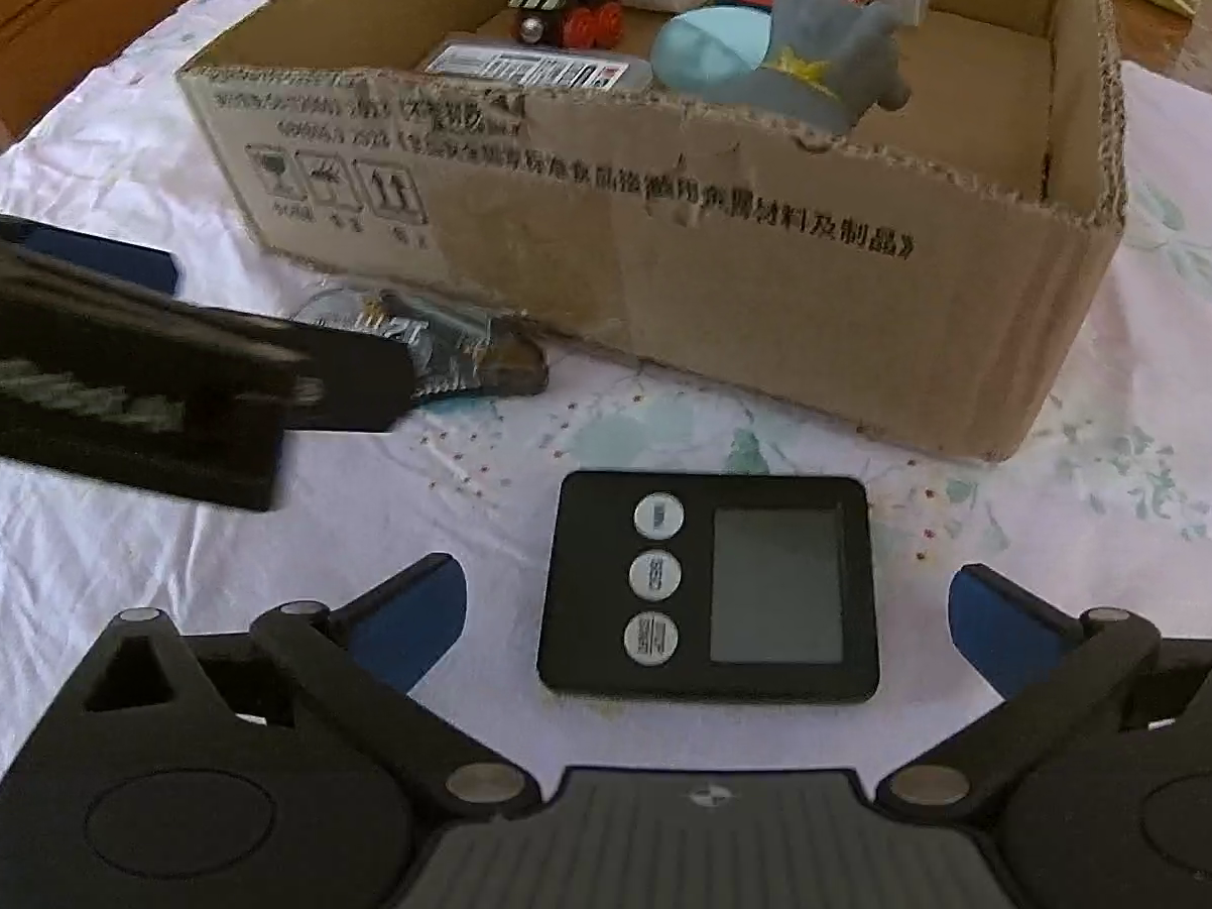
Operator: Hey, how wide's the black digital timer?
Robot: about 0.068 m
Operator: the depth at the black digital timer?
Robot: about 0.151 m
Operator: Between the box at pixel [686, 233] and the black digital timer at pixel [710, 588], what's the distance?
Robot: about 0.072 m
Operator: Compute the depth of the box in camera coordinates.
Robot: about 0.147 m
